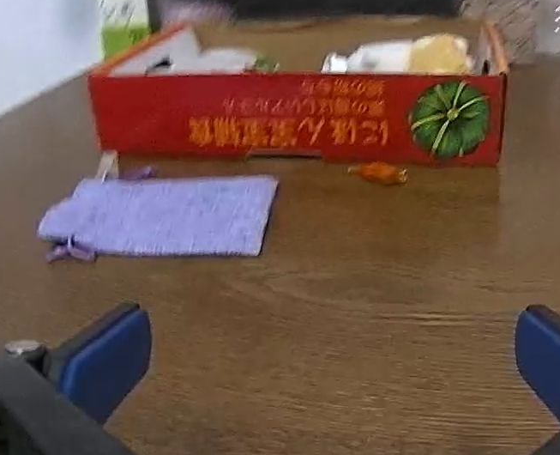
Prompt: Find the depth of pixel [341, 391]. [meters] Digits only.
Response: 0.26

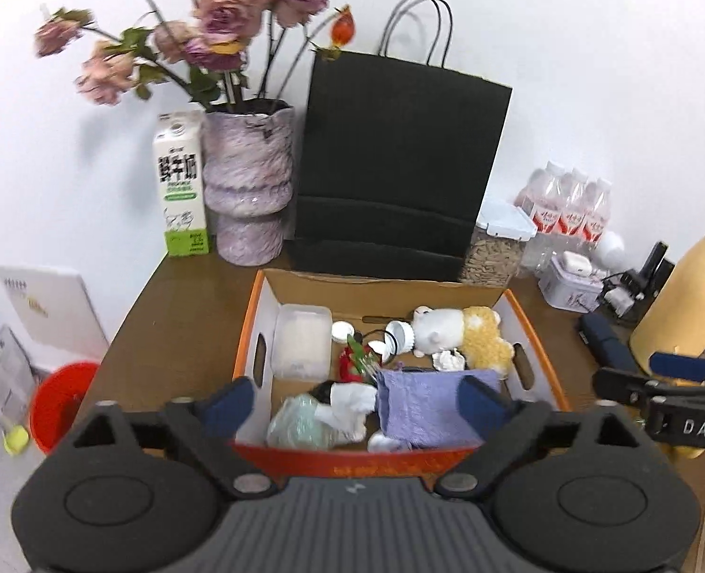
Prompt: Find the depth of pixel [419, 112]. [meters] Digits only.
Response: 0.39

